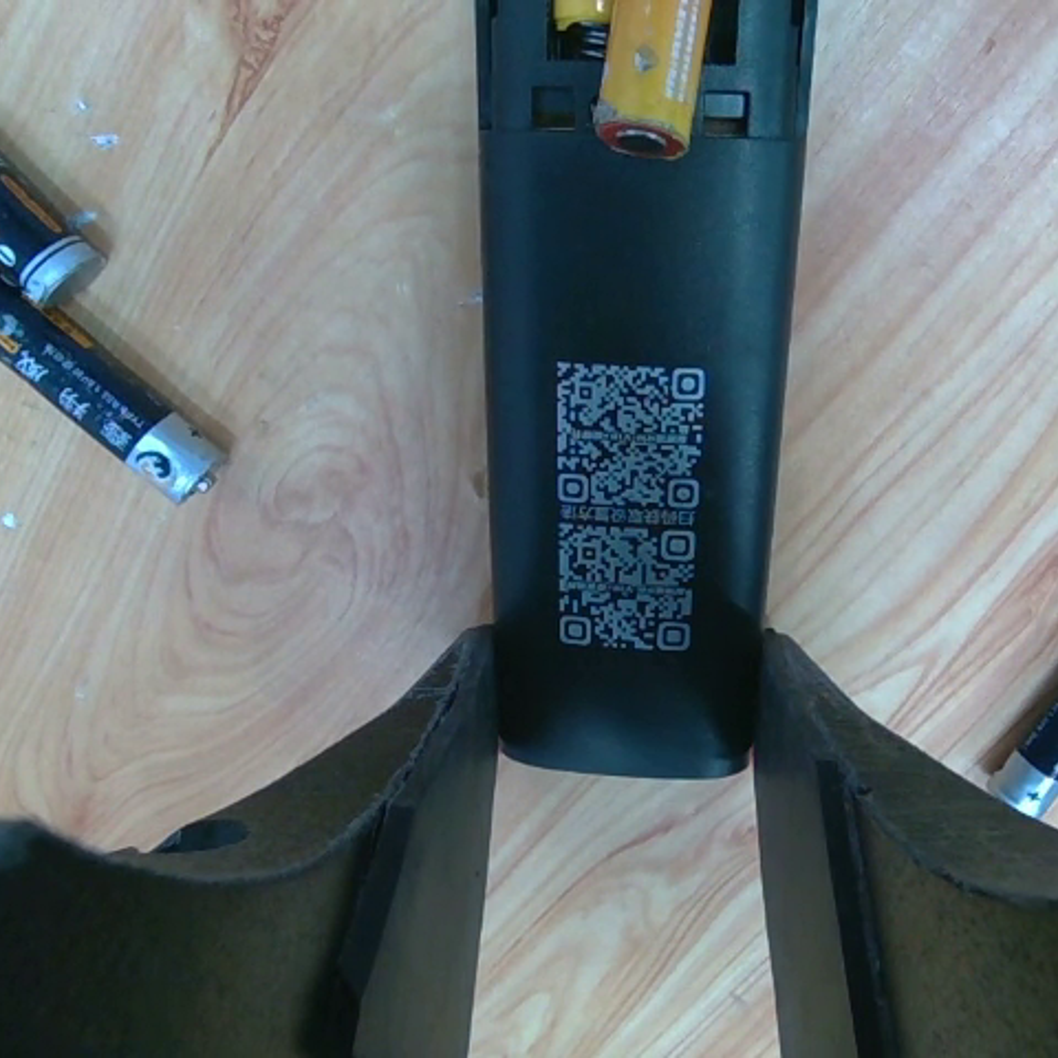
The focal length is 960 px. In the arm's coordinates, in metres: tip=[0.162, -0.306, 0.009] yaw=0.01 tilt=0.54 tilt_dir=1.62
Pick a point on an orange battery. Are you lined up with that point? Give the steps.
Orange battery: pixel (657, 89)
Where the gripper would land: (629, 642)
Error right in the picture ~ 0.003 m
Error up in the picture ~ 0.078 m
Picture right, in the arm's axes = (cos(yaw), sin(yaw)) = (cos(0.01), sin(0.01)) = (1.000, 0.010)
Picture up, in the arm's axes = (-sin(yaw), cos(yaw)) = (-0.010, 1.000)
Move = error right * picture right + error up * picture up = 0.003 * (1.000, 0.010) + 0.078 * (-0.010, 1.000) = (0.002, 0.078) m
Target = tip + move = (0.162, -0.306) + (0.002, 0.078) = (0.164, -0.228) m
Length of the move = sqrt(0.002**2 + 0.078**2) = 0.078 m
Lined up (within 0.02 m)? 0.078 >= 0.02, so no
